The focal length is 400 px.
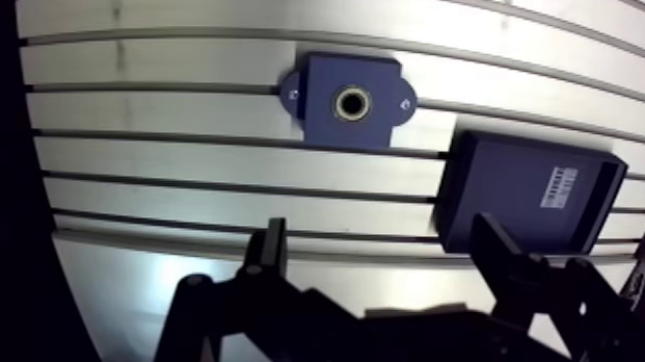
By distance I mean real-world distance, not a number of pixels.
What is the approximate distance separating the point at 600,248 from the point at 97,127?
0.631 m

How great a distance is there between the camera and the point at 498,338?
0.082 metres

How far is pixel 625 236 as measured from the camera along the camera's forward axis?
0.439 m

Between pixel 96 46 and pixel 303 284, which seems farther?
pixel 303 284

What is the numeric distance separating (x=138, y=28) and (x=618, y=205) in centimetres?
58.2

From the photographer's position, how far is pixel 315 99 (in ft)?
1.048

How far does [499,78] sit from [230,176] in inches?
10.73

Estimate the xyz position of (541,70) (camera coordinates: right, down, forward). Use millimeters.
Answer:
(215, -108, 338)

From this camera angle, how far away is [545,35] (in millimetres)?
316

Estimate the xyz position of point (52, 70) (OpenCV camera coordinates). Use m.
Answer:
(-0.265, -0.110, 0.316)

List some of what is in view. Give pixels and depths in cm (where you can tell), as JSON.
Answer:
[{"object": "blue housing", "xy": [324, 111], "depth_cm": 32.5}, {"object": "slotted table", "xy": [163, 153], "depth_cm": 36.5}, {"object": "metal bearing ring", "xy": [352, 104]}, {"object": "shallow dark tray", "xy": [527, 195], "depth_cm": 39.2}]

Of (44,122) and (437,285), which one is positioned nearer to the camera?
(44,122)

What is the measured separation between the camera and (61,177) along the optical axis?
1.234ft

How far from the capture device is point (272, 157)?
0.371m

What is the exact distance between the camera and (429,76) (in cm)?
33.7

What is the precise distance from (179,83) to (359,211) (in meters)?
0.215

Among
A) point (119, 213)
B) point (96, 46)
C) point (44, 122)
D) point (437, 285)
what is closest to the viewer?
point (96, 46)

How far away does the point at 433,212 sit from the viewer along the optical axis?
0.405m
